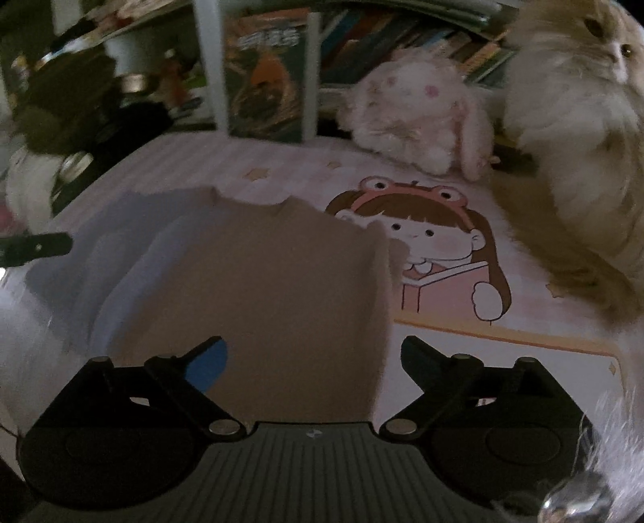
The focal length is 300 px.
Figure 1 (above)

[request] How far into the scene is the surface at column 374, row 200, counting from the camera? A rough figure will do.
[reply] ~35 cm.
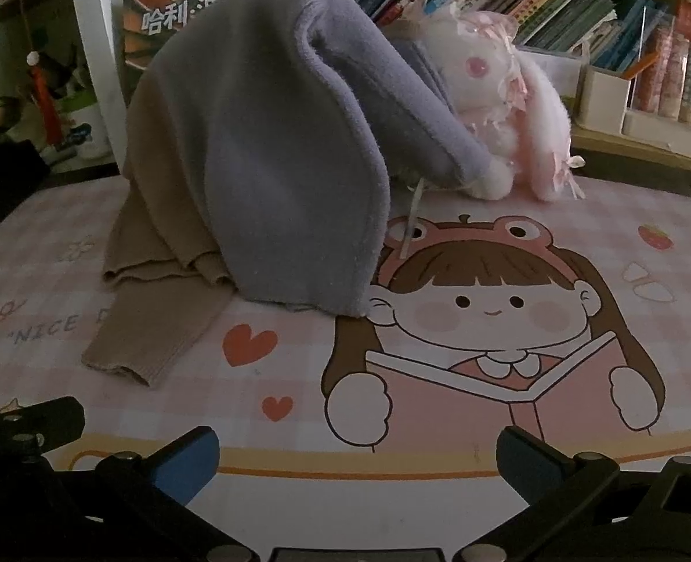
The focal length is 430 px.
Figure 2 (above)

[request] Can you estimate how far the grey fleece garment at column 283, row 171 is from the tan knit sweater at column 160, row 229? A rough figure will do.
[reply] ~14 cm.
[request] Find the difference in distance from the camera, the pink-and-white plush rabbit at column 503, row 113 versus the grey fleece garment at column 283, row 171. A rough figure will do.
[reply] ~8 cm.
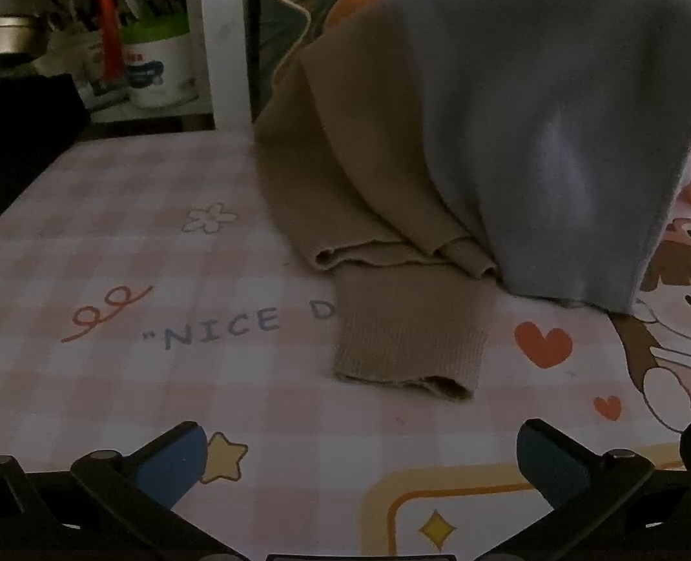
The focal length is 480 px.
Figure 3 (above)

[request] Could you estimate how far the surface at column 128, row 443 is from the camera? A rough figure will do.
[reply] ~20 cm.
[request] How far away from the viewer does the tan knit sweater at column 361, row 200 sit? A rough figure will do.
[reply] ~32 cm.
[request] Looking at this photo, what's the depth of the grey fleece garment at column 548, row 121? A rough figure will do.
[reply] ~22 cm.
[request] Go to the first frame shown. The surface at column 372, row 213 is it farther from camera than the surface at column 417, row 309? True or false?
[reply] True.
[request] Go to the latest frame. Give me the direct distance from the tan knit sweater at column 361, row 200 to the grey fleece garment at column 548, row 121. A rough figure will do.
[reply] ~14 cm.
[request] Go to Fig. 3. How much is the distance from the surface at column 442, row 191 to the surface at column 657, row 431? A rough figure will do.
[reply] ~19 cm.
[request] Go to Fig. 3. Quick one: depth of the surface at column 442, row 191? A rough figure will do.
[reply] ~29 cm.
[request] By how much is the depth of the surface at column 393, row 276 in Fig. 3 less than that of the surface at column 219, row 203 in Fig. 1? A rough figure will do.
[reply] 7 cm.
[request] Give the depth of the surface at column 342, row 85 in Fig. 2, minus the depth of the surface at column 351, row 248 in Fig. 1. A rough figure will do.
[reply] -10 cm.
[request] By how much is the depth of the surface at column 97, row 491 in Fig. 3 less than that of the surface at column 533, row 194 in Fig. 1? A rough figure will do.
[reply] 24 cm.
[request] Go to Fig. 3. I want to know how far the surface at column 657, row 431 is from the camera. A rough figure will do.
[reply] ~20 cm.
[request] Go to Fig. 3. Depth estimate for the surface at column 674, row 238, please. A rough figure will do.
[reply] ~33 cm.
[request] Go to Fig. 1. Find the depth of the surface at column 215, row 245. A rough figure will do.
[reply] ~29 cm.
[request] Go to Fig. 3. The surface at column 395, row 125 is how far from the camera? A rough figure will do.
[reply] ~30 cm.
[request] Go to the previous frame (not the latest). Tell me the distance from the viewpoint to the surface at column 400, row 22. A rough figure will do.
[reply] ~33 cm.
